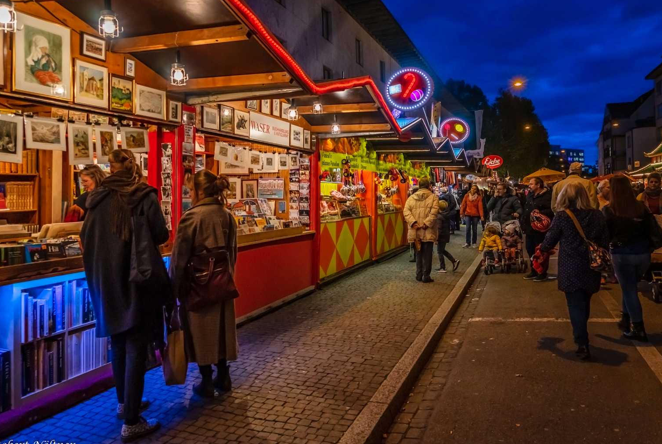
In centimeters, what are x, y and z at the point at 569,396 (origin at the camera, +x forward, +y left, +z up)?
(417, -214, -157)

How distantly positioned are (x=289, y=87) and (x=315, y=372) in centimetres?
326

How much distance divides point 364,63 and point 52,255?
61.6ft

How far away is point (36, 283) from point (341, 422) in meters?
2.72

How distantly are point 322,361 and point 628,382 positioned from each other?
299 centimetres

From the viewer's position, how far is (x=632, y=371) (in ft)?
15.4

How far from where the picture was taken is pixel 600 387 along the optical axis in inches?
171

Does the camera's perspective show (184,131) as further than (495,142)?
No

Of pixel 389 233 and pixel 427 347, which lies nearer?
pixel 427 347

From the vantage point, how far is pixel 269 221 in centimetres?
752

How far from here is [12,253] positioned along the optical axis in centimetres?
356

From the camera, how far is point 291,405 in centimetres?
394

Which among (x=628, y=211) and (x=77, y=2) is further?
(x=628, y=211)

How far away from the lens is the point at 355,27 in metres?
19.6

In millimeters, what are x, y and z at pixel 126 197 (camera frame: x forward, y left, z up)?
(3368, 1496, 176)

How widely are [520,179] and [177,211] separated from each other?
56509mm

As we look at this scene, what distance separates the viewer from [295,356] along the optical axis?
5145 mm

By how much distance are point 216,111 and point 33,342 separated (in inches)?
135

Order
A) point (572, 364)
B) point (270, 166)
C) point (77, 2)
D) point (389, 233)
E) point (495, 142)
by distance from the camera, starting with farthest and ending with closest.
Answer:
point (495, 142), point (389, 233), point (270, 166), point (572, 364), point (77, 2)

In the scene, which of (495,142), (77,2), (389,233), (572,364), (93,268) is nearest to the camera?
(93,268)

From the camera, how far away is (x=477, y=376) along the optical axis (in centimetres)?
476

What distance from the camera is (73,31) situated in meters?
4.11

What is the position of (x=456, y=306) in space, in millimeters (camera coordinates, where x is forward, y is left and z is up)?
(7763, -2110, -1416)
